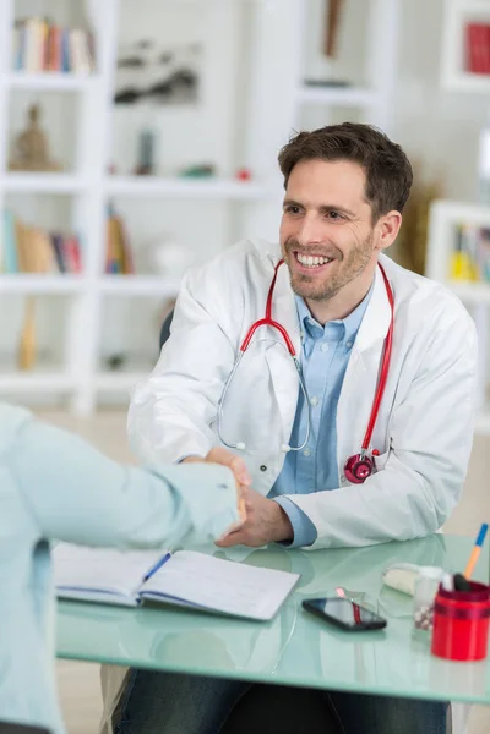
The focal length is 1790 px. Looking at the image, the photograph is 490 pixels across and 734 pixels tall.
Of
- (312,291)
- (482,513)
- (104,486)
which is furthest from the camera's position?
(482,513)

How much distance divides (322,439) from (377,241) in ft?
1.50

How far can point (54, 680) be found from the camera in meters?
2.03

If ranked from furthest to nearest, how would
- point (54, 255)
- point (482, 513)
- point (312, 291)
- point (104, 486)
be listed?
point (54, 255) → point (482, 513) → point (312, 291) → point (104, 486)

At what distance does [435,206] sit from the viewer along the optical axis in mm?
8548

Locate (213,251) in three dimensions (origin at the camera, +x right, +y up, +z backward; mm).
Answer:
(-168, 621, -9628)

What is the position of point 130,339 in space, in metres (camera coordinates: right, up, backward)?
(-0.61, 0.15, -9.57)

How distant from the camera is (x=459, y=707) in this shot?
3158 mm

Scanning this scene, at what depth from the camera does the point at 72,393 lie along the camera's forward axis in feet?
29.3

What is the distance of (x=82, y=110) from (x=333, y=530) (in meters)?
5.86

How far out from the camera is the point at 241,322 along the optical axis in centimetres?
362

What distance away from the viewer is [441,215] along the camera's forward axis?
8.54m

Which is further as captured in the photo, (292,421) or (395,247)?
(395,247)

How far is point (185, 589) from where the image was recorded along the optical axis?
2.52 metres

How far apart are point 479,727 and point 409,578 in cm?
176

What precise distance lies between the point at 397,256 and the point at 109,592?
23.6 feet

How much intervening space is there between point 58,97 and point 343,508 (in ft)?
20.9

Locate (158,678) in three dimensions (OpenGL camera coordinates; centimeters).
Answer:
(-14, -49, -284)

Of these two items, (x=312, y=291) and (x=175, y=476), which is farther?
(x=312, y=291)

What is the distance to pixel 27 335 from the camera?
8788mm

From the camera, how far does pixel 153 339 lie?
31.6ft

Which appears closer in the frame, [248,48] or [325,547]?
[325,547]

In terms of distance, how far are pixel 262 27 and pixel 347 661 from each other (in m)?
7.09
